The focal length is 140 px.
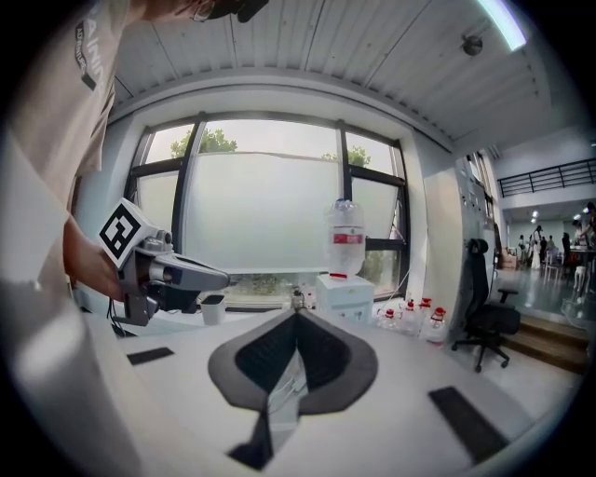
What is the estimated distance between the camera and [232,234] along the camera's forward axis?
4.267 ft

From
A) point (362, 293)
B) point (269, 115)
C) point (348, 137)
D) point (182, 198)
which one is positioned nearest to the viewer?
point (362, 293)

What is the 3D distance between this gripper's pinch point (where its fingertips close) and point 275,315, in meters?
0.014

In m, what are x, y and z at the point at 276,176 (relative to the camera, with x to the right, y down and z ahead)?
(-0.236, -0.646, 1.365)

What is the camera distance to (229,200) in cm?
129.6

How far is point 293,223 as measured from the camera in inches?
54.75

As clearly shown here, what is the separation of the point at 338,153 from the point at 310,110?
2.029ft

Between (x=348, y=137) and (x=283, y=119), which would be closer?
(x=283, y=119)

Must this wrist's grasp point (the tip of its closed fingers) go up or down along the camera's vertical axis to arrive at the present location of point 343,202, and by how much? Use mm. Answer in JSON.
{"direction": "up", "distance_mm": 269}

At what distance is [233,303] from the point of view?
1.278 m

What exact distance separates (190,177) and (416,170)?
2614mm

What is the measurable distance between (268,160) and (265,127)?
1.556 feet

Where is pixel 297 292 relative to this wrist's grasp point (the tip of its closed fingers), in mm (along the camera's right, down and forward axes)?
(-7, 457, 1202)

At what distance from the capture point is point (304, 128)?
142.0 centimetres

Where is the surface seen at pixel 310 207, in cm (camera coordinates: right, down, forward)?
(11.8, -32.9, 141.6)

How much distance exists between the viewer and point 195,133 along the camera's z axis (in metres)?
1.127

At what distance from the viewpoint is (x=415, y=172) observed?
4.444 feet

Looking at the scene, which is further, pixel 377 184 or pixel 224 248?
pixel 377 184

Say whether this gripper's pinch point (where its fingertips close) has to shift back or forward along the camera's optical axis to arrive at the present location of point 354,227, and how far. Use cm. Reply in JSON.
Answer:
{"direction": "forward", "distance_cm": 65.7}

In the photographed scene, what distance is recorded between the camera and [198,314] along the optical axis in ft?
3.538

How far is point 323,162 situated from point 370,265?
1.334 m

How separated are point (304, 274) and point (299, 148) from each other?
1.376 metres

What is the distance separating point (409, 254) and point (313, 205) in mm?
1342

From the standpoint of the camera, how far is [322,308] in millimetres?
780

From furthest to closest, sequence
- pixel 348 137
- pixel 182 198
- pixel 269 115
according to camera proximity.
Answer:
pixel 348 137
pixel 269 115
pixel 182 198

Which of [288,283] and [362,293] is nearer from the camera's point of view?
[362,293]

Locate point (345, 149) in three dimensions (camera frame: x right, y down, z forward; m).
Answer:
(0.528, -1.012, 1.383)
